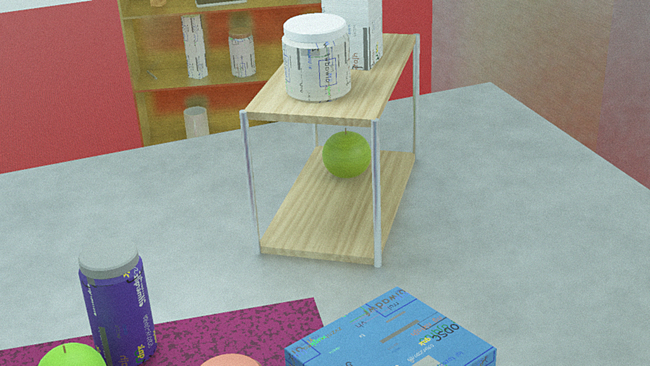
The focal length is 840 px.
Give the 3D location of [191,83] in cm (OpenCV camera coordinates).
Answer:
(-40.2, -29.9, 253.0)

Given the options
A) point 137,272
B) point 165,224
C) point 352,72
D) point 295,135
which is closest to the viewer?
point 137,272

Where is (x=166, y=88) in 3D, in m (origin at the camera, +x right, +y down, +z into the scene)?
(-0.474, -0.283, 2.509)

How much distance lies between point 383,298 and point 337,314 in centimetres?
12.1

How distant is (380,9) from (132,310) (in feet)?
1.853

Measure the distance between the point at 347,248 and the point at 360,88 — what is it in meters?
0.226

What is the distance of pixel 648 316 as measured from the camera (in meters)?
1.047

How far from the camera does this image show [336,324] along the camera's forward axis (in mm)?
938

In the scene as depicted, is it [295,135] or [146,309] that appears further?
[295,135]

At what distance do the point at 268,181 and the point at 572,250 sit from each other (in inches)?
19.92

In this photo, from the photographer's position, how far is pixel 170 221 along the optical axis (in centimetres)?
130.3

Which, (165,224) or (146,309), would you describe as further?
(165,224)

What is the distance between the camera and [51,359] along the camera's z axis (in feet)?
3.013

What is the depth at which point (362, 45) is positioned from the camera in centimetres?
119.9

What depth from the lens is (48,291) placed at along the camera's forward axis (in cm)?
115.4

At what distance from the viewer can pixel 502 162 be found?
142.5 centimetres

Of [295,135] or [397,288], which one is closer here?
[397,288]

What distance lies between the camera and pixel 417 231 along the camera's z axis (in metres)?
1.246

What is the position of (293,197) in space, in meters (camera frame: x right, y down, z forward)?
(-0.050, 0.022, 1.330)

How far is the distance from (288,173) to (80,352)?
57.6 cm

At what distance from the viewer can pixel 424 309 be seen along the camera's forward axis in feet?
3.131

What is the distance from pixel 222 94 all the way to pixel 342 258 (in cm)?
161.3

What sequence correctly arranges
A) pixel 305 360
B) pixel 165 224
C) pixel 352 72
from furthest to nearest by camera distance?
1. pixel 165 224
2. pixel 352 72
3. pixel 305 360
